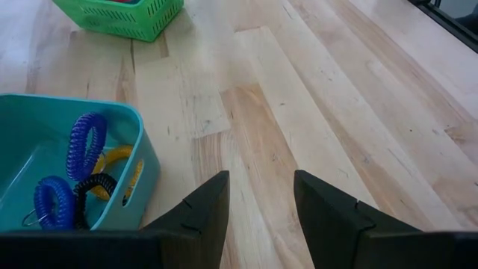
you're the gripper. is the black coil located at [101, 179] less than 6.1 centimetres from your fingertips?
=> no
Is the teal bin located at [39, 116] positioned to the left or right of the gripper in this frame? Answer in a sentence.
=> In the photo, the teal bin located at [39, 116] is found to the left of the gripper.
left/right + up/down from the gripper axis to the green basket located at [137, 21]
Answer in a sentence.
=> In the wrist camera view, aligning the jaws with the green basket takes a move of 13.2 centimetres to the left and 8.7 centimetres up.
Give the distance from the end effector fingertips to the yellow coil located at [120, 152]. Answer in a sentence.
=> The separation between the fingertips and the yellow coil located at [120, 152] measures 15.7 centimetres.
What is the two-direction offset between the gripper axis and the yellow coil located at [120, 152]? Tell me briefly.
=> It's 11.8 centimetres to the left and 3.1 centimetres down.
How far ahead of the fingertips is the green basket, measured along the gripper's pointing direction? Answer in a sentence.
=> The gripper's remaining advance to be level with the green basket is 21.1 centimetres.
